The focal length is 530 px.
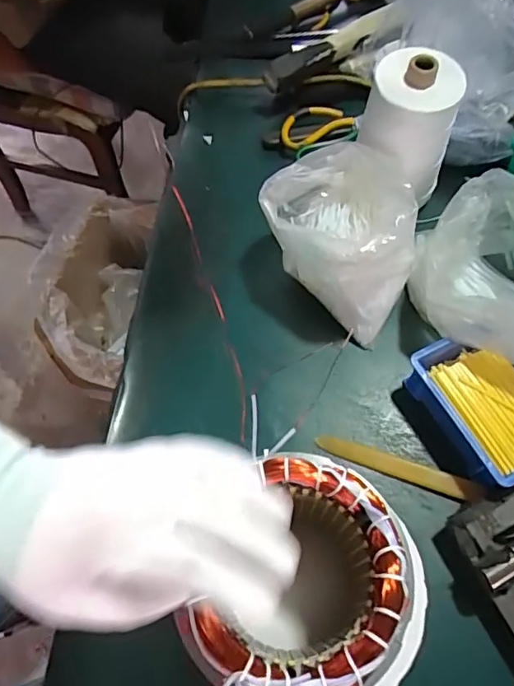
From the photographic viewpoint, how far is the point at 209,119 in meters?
0.764

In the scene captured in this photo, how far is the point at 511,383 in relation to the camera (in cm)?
50.8

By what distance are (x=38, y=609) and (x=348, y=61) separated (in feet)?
2.510

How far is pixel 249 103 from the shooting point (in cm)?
77.4

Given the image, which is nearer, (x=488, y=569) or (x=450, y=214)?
(x=488, y=569)

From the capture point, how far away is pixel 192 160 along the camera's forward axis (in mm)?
723

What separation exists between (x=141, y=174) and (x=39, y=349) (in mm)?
763

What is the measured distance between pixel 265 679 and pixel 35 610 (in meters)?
0.131

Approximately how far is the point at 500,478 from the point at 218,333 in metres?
0.324

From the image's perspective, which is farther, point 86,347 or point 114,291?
point 114,291

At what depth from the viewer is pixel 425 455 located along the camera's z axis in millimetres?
528

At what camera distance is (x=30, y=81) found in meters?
1.189

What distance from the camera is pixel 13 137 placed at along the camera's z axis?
179.6 centimetres

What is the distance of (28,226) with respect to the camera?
1671 mm

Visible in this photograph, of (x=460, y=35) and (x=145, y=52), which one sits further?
(x=145, y=52)

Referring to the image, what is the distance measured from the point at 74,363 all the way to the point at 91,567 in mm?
724

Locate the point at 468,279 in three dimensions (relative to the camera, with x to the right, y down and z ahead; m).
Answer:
(0.241, -0.072, 0.599)

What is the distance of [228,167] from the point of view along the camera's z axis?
71.2 cm

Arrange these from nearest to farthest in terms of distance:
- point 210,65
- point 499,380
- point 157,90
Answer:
point 499,380
point 210,65
point 157,90

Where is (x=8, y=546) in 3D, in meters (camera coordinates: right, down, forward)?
(-0.122, 0.100, 0.258)

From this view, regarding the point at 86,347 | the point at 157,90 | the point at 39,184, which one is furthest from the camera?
the point at 39,184

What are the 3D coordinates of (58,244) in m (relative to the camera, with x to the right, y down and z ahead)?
(-0.390, -0.194, 1.043)

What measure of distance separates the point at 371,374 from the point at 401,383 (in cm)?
3.2
